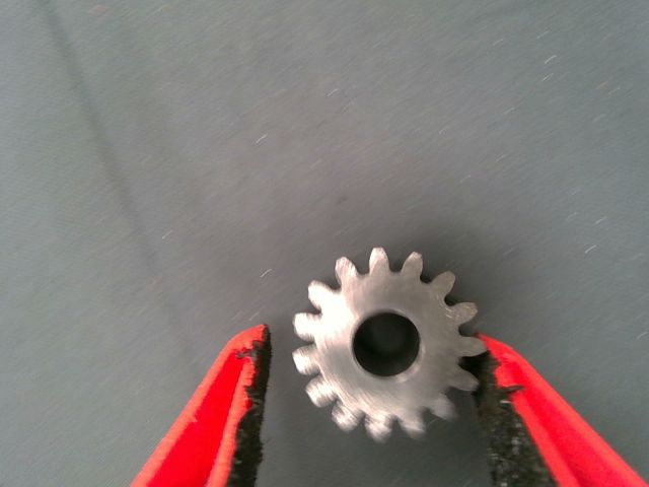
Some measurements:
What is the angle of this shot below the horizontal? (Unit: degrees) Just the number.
85
